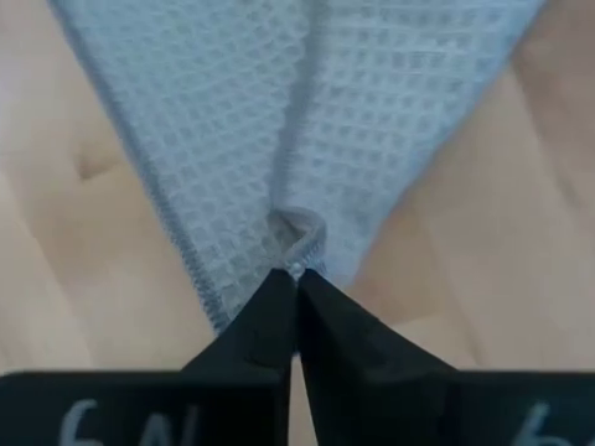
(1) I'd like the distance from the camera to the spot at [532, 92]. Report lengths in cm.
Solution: That's 14 cm.
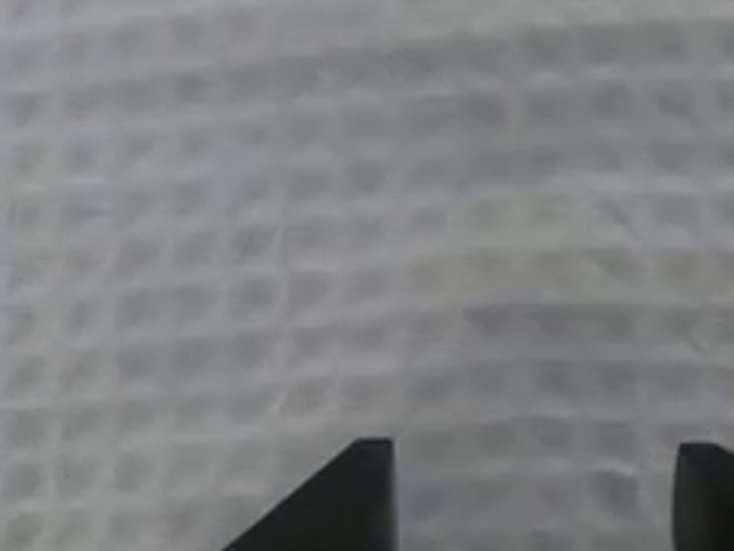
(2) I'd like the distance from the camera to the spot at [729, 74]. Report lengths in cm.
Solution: That's 13 cm.
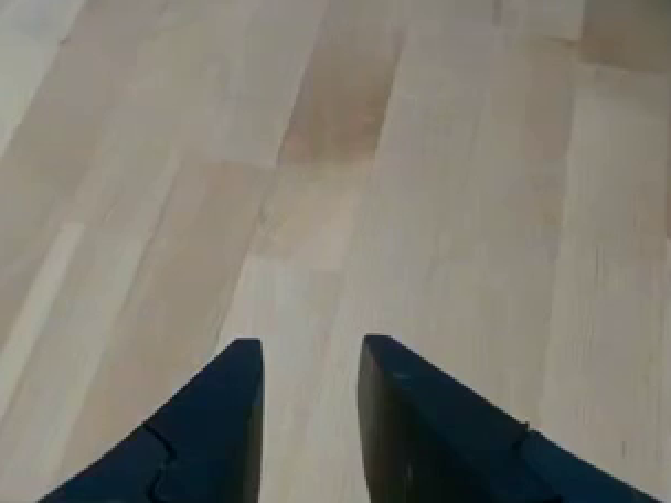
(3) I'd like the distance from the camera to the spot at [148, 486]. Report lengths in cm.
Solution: That's 6 cm.
